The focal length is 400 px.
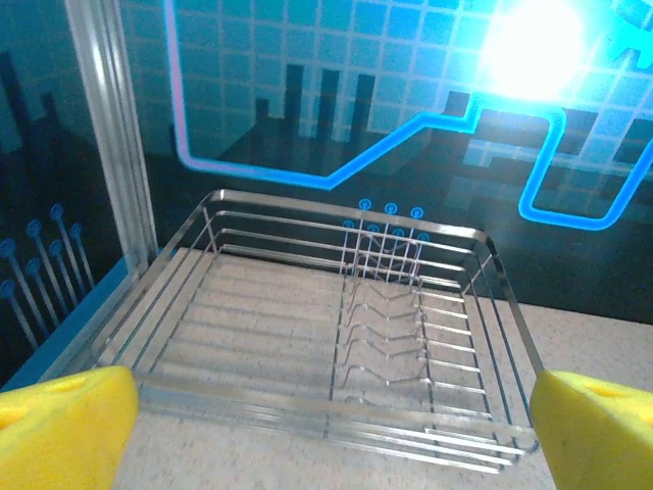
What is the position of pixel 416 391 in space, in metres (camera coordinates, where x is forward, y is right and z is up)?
(0.463, 0.106, -0.172)

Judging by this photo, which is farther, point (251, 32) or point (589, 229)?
point (589, 229)

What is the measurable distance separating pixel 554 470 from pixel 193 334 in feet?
1.540

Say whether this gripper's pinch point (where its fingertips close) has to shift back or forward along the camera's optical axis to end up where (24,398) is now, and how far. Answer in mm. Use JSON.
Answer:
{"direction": "back", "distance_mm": 20}

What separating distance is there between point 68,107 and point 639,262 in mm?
764

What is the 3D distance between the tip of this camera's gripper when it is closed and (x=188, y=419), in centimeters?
37.3

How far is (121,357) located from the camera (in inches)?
18.02

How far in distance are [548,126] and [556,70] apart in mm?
62

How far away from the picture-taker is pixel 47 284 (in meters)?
0.464

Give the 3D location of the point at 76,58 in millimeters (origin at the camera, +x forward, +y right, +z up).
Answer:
(447, -285, 212)

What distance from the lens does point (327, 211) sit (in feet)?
1.874

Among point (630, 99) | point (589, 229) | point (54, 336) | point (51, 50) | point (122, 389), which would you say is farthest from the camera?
point (589, 229)

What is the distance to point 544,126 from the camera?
1.544ft

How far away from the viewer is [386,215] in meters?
0.563

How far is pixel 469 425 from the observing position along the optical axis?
316 millimetres

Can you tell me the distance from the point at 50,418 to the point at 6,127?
42.7 cm

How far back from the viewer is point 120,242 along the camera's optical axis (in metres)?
0.600

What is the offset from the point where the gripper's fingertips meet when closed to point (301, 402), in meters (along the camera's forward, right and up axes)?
(0.227, -0.021, -0.094)

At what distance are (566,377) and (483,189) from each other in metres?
0.480

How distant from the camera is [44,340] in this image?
47.2cm

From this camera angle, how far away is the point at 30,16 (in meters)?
0.383

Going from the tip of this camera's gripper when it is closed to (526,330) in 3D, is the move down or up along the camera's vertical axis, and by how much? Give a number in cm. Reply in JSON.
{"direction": "down", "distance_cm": 5.6}

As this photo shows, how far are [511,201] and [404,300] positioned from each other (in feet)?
0.664

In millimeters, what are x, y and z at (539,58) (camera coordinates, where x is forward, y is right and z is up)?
(432, 234, 204)

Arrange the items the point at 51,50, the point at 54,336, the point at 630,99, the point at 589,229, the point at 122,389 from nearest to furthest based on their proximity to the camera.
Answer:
the point at 122,389
the point at 51,50
the point at 630,99
the point at 54,336
the point at 589,229

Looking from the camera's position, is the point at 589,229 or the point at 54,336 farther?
the point at 589,229
